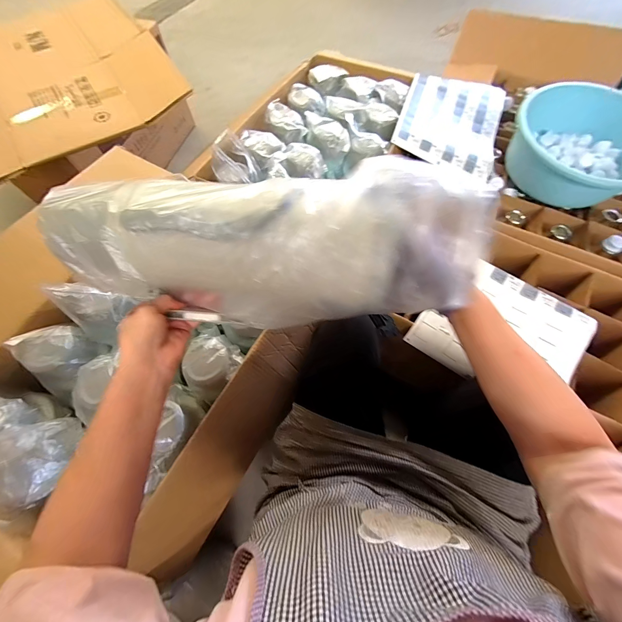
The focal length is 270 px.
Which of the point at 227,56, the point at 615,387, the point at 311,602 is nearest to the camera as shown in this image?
the point at 311,602

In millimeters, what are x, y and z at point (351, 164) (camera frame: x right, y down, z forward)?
(126, -459, 851)

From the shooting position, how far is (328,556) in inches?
9.23

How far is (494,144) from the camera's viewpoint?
845 millimetres

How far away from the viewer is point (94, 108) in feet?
2.68

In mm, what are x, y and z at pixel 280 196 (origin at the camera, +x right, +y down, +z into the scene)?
(-31, -117, 278)

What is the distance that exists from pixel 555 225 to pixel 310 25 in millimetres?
1982

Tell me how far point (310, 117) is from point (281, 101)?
0.13 metres

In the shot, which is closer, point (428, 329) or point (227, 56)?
point (428, 329)

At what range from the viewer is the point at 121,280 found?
0.31 metres

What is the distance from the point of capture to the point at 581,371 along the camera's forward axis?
603mm

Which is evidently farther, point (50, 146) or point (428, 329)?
point (50, 146)

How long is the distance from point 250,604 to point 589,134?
121.8 cm

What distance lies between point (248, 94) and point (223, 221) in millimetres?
2005

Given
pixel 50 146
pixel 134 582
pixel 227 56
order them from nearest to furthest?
1. pixel 134 582
2. pixel 50 146
3. pixel 227 56

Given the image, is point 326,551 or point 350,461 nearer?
point 326,551

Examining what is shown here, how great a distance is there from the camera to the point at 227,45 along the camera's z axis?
5.192ft

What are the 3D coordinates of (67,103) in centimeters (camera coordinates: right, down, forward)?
(-73.4, -62.7, 81.8)

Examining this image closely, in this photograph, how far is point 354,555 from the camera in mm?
236

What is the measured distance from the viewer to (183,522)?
0.53m

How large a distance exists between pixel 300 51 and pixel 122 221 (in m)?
2.19

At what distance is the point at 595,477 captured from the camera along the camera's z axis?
249 mm

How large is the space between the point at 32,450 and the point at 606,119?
147.7 centimetres
